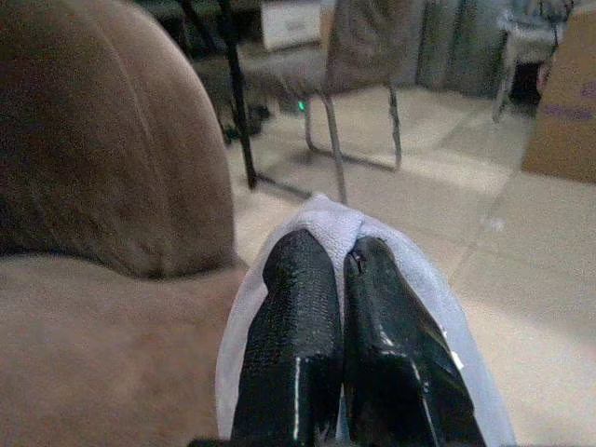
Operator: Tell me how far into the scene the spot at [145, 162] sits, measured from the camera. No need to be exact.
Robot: 0.36 metres.
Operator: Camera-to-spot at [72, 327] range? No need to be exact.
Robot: 0.36 metres.
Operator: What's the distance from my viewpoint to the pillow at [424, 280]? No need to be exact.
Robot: 0.10 metres.
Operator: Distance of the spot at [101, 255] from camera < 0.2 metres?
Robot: Nope.
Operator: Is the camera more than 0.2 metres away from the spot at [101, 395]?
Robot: Yep.
